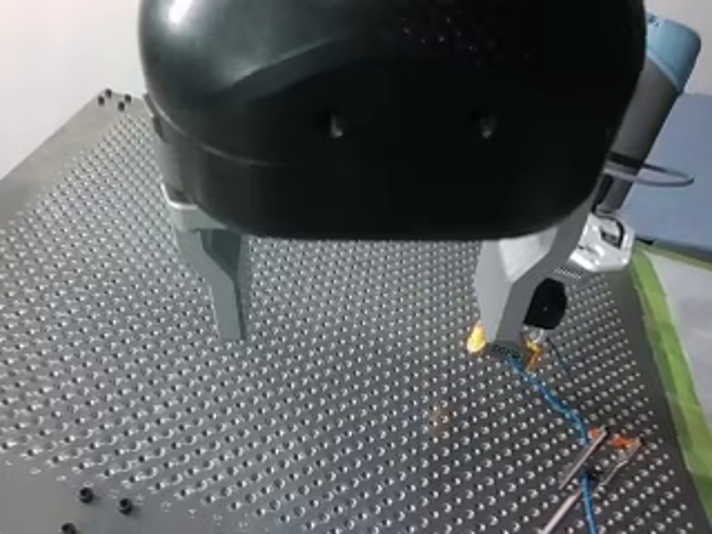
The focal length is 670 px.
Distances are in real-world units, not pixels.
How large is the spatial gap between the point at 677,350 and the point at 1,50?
5.042ft

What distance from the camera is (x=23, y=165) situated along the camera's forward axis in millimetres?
799

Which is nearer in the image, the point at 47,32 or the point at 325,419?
the point at 325,419

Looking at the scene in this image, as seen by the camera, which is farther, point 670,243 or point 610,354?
point 670,243

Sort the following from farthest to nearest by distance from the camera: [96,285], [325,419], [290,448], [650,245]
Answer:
[650,245], [96,285], [325,419], [290,448]

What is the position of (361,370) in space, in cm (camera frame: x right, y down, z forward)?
(0.6, 10.3, 67.3)

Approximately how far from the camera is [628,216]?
1.120 meters

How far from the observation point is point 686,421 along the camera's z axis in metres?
0.746

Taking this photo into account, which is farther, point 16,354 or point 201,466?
point 16,354

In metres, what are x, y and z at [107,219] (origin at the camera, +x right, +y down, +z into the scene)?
(-0.283, -0.055, 0.762)

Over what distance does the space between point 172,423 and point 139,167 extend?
42.2cm

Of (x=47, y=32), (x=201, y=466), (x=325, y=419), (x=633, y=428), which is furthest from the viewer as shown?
(x=47, y=32)

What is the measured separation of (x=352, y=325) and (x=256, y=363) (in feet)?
0.418

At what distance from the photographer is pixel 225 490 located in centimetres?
52.1

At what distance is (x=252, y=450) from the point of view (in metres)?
0.558

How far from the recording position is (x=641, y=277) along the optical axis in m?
0.989

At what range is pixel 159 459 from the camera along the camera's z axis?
527 mm

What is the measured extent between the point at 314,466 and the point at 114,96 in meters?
0.692

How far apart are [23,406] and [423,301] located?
444 mm

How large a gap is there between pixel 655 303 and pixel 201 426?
65.3 centimetres

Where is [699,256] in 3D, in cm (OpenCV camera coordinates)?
(54.1, -1.5, 110.4)

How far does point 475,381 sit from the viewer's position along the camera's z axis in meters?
0.707

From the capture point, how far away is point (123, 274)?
2.270 ft
